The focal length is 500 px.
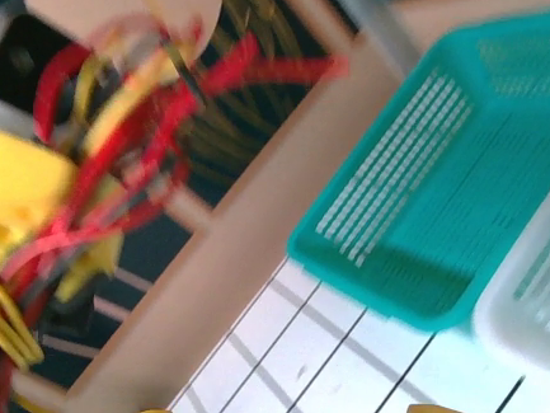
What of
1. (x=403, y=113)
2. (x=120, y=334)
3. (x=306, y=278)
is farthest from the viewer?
(x=120, y=334)

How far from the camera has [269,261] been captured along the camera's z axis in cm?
78.6

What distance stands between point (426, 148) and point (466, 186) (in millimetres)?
75

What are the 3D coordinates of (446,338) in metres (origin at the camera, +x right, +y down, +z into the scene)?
(0.169, 0.130, 0.482)

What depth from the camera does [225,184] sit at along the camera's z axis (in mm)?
774

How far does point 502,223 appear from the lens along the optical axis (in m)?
0.522

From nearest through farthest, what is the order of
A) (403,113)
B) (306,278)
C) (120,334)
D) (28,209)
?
1. (28,209)
2. (403,113)
3. (306,278)
4. (120,334)

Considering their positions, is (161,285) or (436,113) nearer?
(436,113)

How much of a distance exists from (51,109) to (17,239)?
0.294ft

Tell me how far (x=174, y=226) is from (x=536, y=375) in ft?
1.813

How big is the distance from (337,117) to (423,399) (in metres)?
0.498

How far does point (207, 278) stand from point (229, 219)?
101 mm

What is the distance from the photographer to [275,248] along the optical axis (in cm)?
80.2

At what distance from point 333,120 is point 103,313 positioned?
46.8 cm

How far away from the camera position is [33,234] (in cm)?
15.6

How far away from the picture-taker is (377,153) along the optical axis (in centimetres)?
61.0

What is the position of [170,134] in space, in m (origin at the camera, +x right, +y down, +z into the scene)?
(-0.032, -0.022, 0.156)

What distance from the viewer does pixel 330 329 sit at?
600mm

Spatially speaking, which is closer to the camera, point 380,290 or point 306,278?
point 380,290

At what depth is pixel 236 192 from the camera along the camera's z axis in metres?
0.783

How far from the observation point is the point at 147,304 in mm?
755

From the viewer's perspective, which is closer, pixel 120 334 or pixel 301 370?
pixel 301 370

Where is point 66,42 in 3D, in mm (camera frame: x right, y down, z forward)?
(-93, -73, 229)
